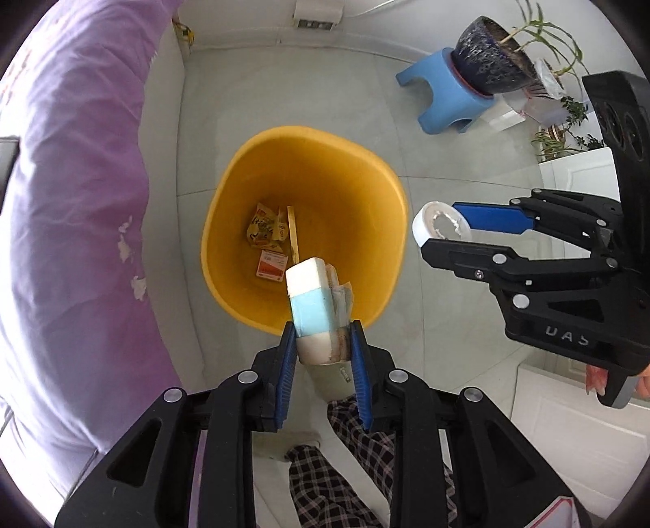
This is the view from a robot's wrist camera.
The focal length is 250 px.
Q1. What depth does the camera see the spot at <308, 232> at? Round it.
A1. 47 centimeters

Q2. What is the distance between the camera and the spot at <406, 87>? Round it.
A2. 70 centimeters

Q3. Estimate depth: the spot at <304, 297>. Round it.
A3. 11 centimeters

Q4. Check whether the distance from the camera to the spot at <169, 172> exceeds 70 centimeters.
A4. no

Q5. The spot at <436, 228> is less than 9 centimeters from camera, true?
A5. no

